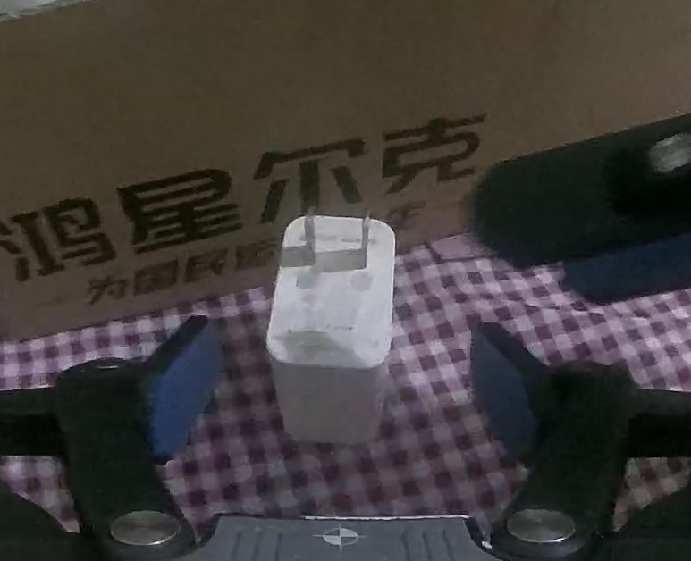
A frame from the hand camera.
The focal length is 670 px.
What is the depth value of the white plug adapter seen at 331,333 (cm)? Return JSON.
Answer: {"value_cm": 15.2}
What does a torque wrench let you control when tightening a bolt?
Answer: How much twisting force is applied
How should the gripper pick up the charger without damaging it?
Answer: Grip it gently by the sides of its body and keep clear of the metal prongs.
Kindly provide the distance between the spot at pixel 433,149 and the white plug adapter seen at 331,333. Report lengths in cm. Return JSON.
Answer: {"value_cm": 6.8}
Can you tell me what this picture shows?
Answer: A white plug-in charger stands prongs-up on a purple and white checked cloth between two gripper fingers, with a brown cardboard box with Chinese writing behind it.
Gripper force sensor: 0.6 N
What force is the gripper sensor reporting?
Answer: 0.6 N
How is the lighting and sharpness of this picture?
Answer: Dim, and slightly soft and grainy
